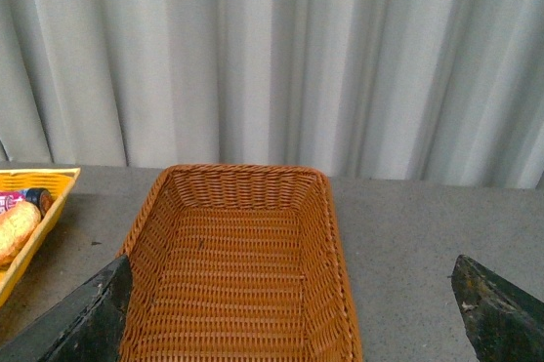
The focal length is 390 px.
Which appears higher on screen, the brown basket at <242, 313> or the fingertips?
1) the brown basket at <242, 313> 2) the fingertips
2) the fingertips
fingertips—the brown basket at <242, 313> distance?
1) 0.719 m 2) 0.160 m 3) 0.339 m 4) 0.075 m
3) 0.339 m
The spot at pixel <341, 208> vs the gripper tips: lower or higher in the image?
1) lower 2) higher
2) higher
